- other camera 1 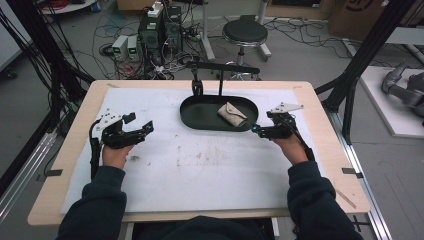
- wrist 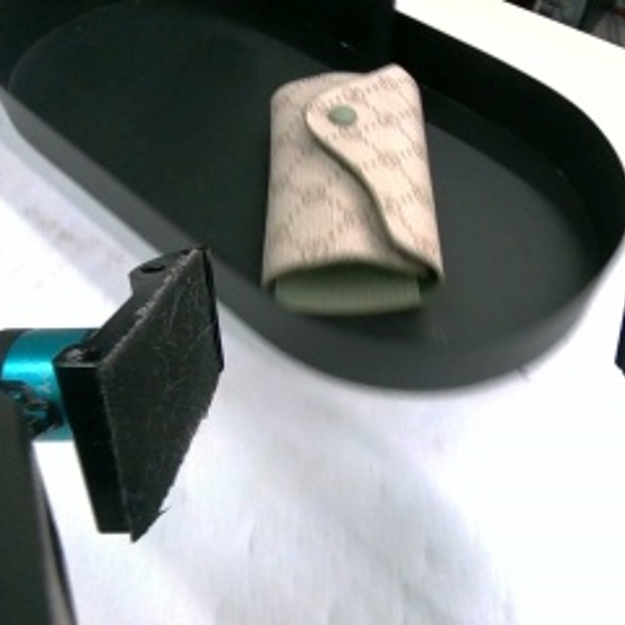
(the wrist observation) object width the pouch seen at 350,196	59 mm
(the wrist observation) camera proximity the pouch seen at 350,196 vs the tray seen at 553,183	the pouch
